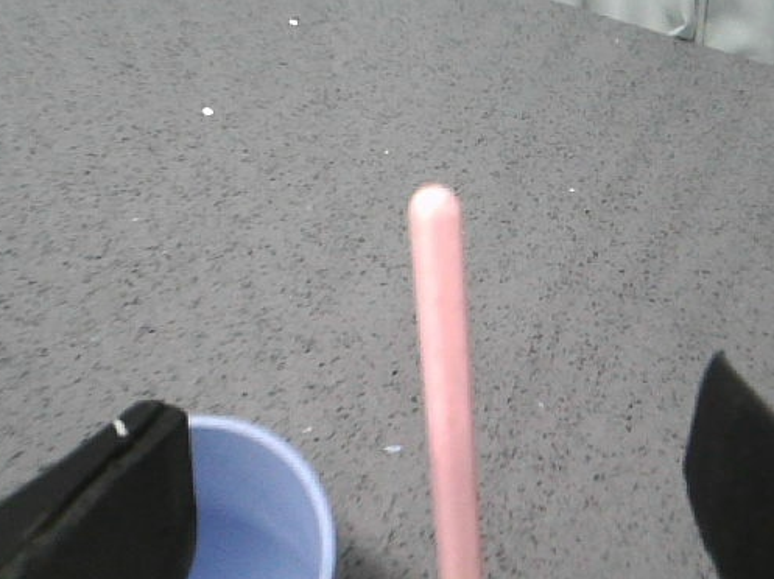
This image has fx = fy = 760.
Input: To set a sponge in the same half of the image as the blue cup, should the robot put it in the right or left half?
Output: Left.
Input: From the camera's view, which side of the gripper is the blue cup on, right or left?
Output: Left.
